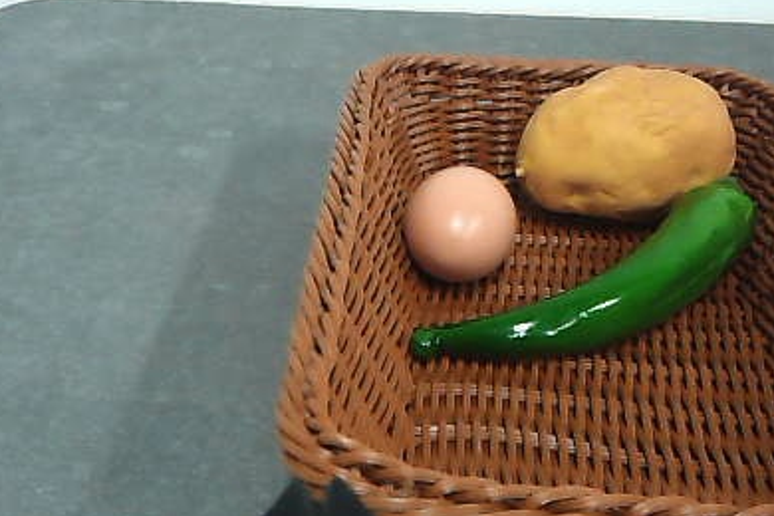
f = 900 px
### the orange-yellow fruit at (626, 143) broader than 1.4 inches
yes

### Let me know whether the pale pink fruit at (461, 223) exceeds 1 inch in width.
yes

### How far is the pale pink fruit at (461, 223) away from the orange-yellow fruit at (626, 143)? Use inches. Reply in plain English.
I'd say 3 inches.

